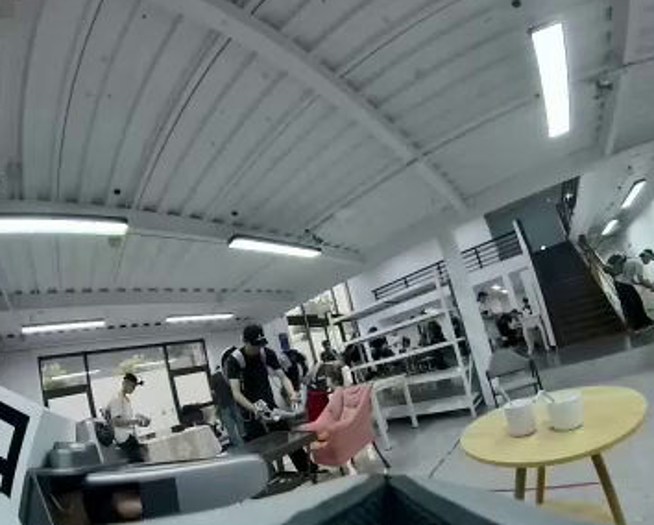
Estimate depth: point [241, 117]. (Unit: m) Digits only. 2.184
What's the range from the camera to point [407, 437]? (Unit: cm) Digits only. 291.1
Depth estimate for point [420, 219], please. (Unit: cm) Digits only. 439.6
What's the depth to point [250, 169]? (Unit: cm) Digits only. 272.5
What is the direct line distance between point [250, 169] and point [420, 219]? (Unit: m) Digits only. 2.750
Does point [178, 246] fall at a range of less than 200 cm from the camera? No.
